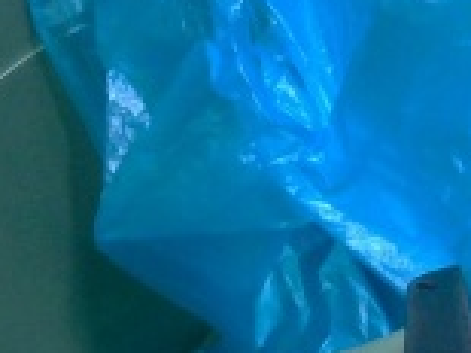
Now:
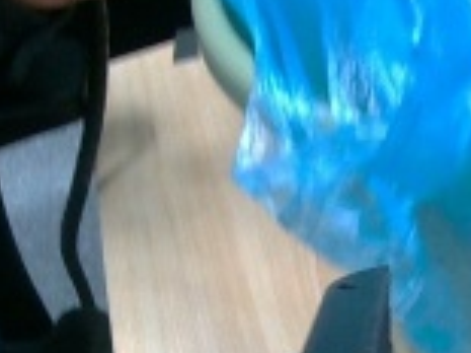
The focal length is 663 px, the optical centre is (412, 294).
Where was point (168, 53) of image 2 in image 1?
hidden
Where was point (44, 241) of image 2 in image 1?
out of view
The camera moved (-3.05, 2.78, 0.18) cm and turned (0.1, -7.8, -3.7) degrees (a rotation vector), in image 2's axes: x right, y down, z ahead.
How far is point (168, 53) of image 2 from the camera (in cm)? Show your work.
Match in image 1: hidden, so can't triangulate
Estimated depth ≈ 54.6 cm
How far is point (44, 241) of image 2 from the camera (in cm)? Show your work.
Match in image 1: out of view, so can't triangulate
Estimated depth ≈ 134.3 cm
